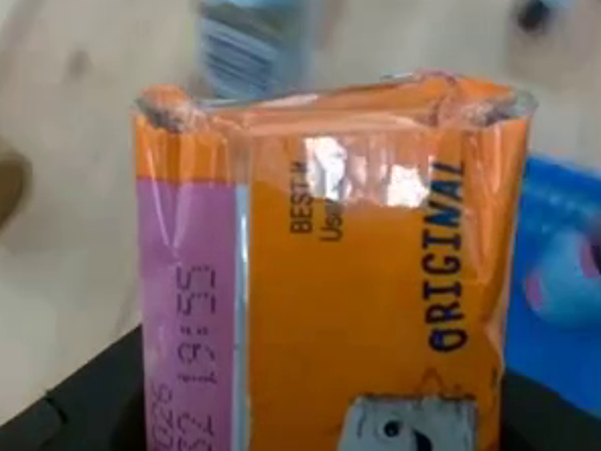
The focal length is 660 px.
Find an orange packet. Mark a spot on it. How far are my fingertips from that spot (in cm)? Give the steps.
Where the fingertips would meet: pixel (284, 343), depth ≈ 11.0 cm
Orange packet: pixel (327, 200), depth ≈ 6.0 cm
Ahead = object depth − fingertip depth = 6.0 − 11.0 = -5.0 cm
Right of the fingertips ≈ -0.1 cm
Down from the fingertips ≈ -2.2 cm
Distance = √(ahead² + right² + down²) = √((-5.0)² + (-0.1)² + (-2.2)²) = 5.5 cm
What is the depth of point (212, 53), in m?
0.295
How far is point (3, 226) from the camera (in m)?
0.327
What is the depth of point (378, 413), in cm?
6.2
